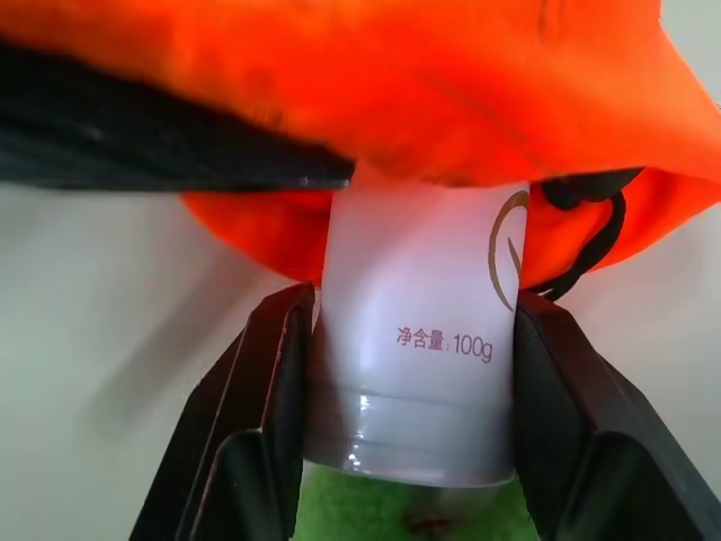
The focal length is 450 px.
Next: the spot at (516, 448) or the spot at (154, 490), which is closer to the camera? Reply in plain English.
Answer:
The spot at (154, 490) is in front.
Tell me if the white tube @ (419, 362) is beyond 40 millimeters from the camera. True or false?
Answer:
true
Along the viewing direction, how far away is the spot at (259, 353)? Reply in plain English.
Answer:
The spot at (259, 353) sits about 69 millimeters away.
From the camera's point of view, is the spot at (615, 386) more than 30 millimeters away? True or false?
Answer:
true
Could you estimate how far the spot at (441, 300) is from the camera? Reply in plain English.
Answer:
Depth: 75 millimeters.
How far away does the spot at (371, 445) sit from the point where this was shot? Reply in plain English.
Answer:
That's 70 millimeters.
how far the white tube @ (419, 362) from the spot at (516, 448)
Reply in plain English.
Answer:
~24 millimeters
